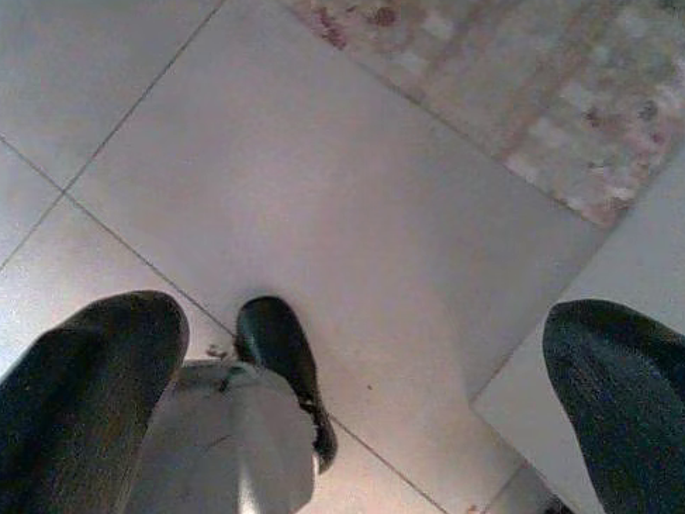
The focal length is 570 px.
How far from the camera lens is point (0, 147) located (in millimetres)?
604

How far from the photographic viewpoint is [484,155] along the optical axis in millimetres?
634

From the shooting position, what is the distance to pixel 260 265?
2.028 ft

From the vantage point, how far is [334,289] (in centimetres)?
62.3

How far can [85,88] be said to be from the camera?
0.61 m

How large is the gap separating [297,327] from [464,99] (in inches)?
12.23

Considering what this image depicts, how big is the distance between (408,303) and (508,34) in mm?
316

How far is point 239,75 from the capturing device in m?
0.62

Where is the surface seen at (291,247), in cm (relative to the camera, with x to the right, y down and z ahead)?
(-5.6, -1.1, 62.0)

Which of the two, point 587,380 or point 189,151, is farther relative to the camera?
point 189,151

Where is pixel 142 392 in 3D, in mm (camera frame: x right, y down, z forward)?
(-29, 20, 80)

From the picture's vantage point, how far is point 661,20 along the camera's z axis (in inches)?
25.21

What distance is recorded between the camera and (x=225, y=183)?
616 millimetres

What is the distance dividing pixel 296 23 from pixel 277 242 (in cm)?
24.3

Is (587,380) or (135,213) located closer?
(587,380)

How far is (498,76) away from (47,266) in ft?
1.78

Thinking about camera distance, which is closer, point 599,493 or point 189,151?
point 599,493

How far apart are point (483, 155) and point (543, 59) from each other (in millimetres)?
125

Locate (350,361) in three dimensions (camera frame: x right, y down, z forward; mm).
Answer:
(9, 115, 623)

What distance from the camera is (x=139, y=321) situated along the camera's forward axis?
0.294ft

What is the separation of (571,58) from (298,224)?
35.3cm
